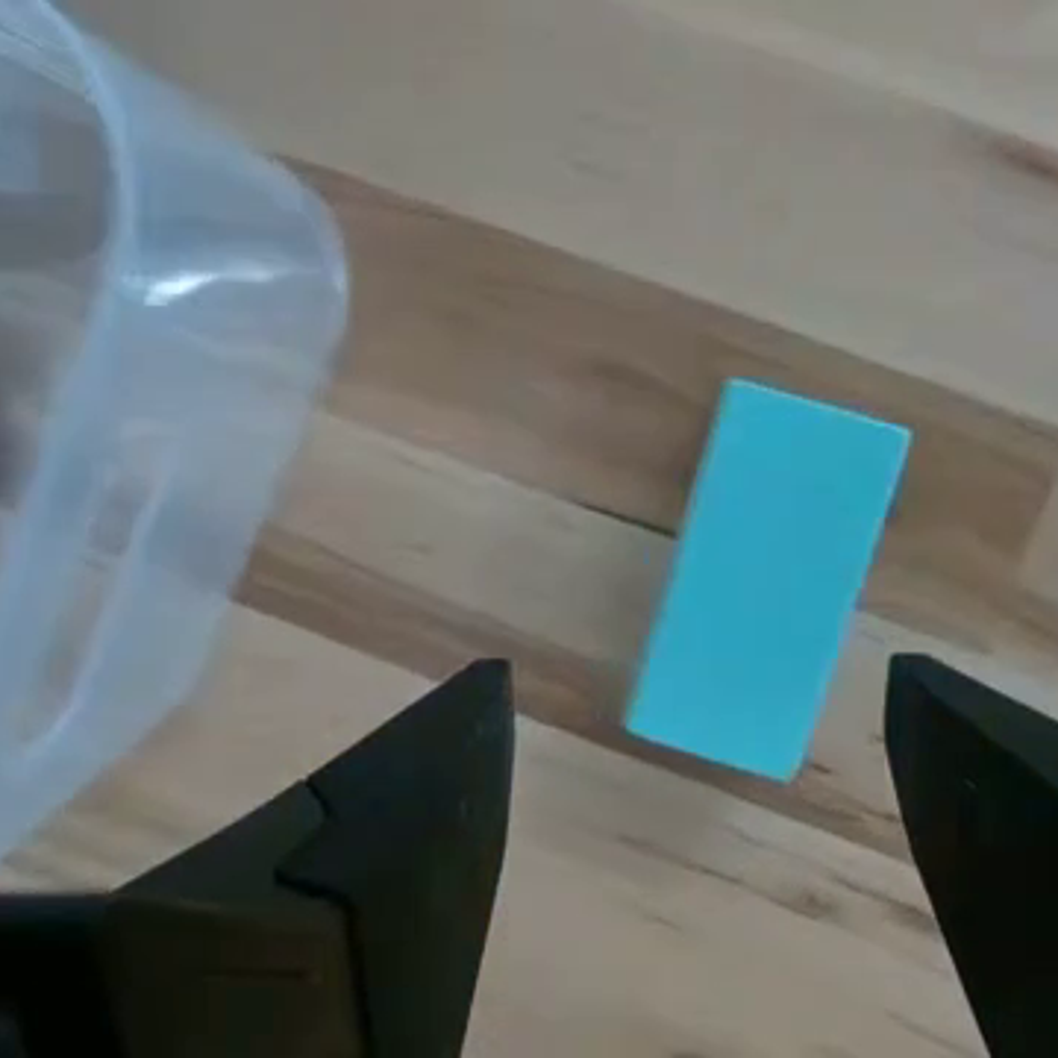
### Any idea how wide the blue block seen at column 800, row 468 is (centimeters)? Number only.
3.0

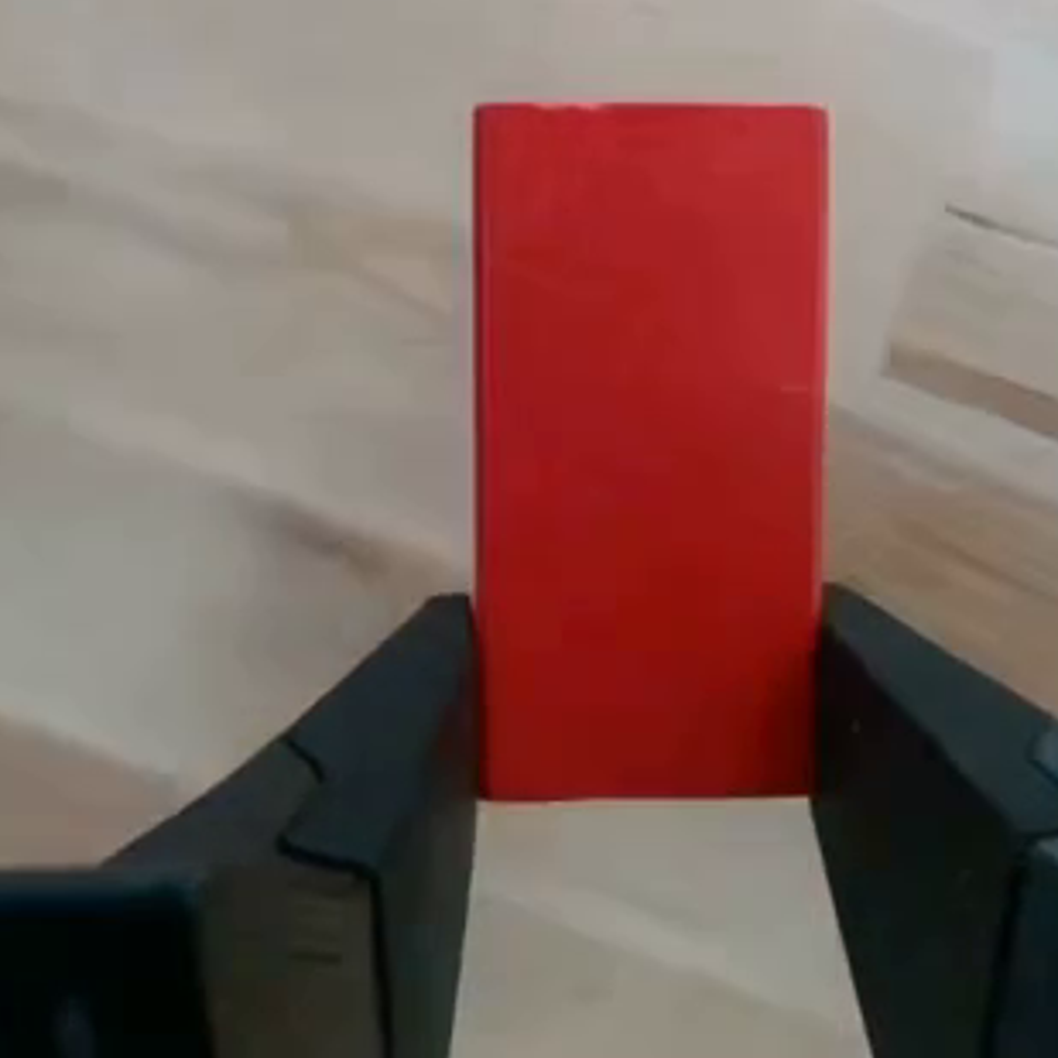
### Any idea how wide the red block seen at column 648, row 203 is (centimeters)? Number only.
2.8

